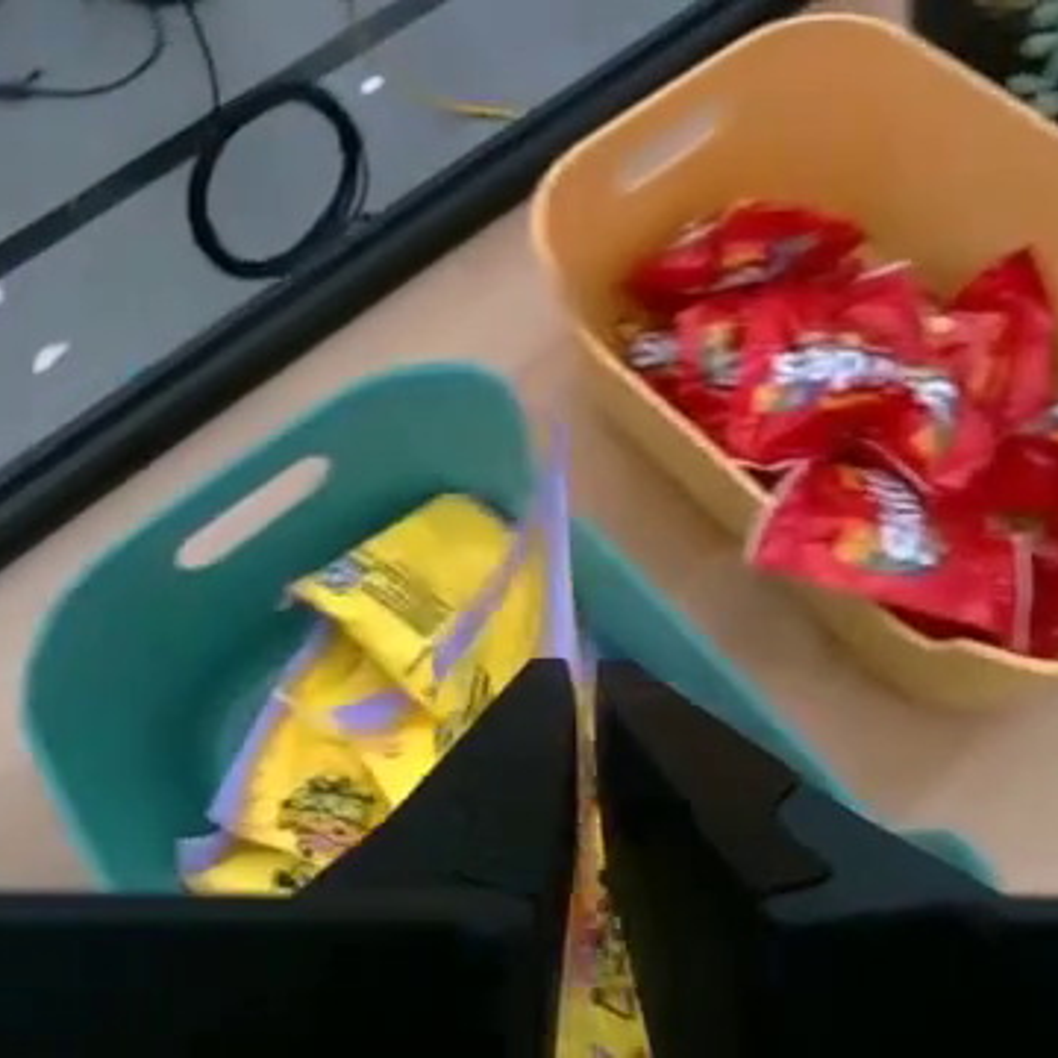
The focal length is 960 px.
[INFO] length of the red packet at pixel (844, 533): 6 centimeters
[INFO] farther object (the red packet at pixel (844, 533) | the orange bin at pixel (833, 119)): the orange bin
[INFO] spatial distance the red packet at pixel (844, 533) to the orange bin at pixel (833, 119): 16 centimeters
